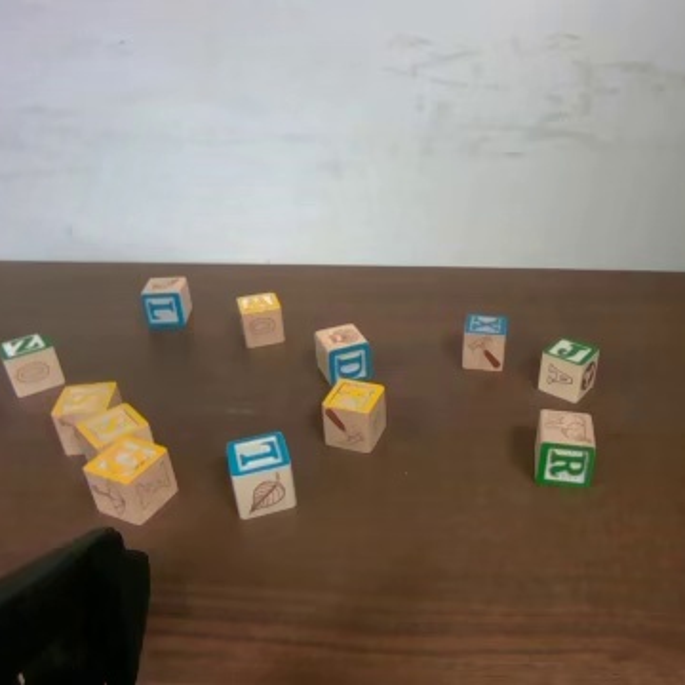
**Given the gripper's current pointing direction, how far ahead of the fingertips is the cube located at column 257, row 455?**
19.7cm.

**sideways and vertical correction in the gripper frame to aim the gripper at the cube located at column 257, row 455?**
Left: 9.3cm and down: 11.8cm.

